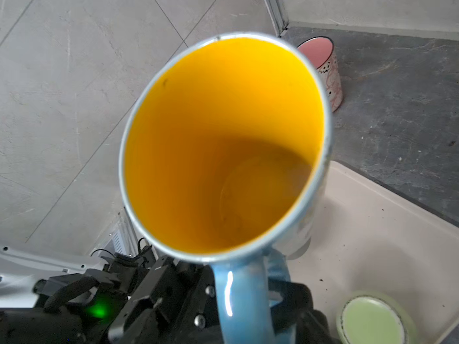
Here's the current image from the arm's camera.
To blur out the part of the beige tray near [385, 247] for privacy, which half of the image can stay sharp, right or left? left
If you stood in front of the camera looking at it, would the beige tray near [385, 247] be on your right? no
